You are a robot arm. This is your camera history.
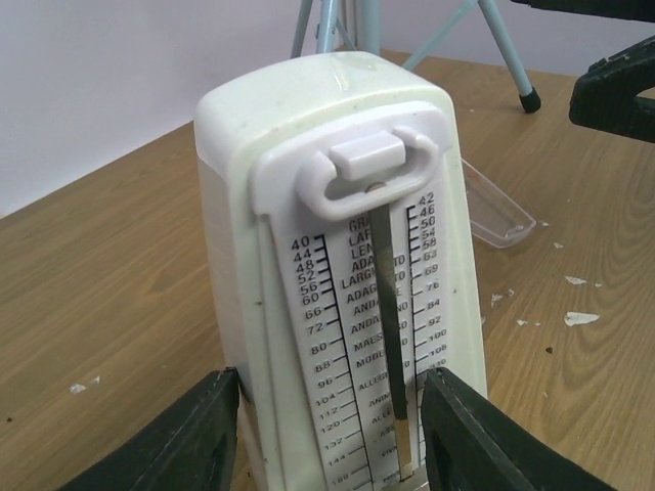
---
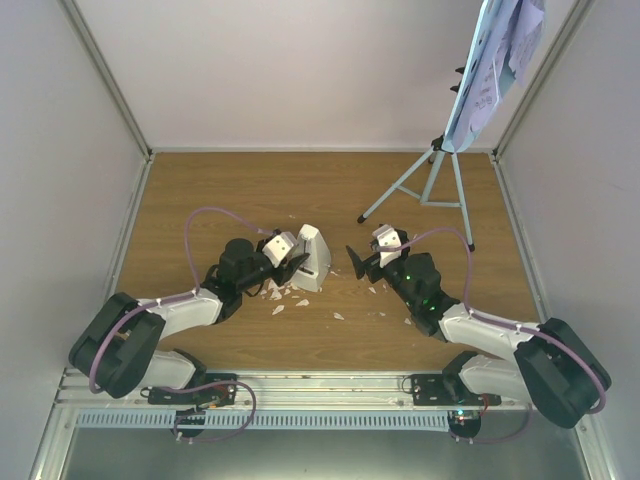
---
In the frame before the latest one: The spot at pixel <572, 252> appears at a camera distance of 11.8 inches.
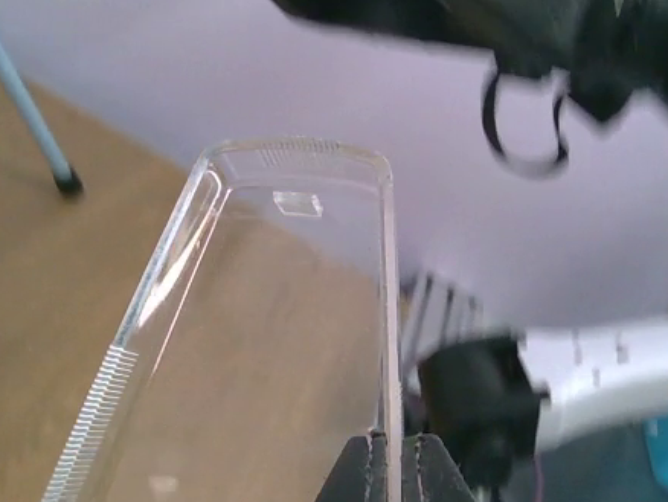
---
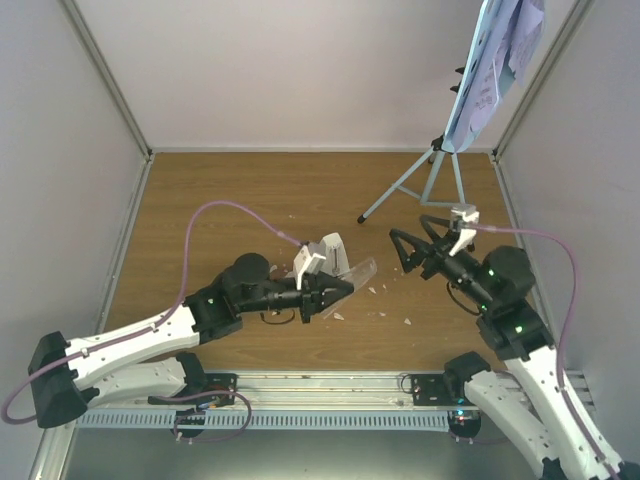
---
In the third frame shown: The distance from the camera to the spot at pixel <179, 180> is 25.6 inches.
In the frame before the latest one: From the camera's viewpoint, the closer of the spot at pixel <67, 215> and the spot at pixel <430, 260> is the spot at pixel <67, 215>.
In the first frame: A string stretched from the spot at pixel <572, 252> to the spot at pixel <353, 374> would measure 11.2 inches.
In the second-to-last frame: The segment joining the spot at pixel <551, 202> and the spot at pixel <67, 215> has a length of 18.6 inches.
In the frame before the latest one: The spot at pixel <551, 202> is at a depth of 24.8 inches.
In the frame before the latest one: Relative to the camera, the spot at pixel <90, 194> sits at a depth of 22.5 inches.
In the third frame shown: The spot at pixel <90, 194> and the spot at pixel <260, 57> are 8.6 inches apart.
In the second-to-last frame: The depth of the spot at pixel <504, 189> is 25.1 inches.
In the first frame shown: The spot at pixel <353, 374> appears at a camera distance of 3.3 inches.
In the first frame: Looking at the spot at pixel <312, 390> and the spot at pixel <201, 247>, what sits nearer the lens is the spot at pixel <312, 390>.
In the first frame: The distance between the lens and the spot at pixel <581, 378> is 8.9 inches.
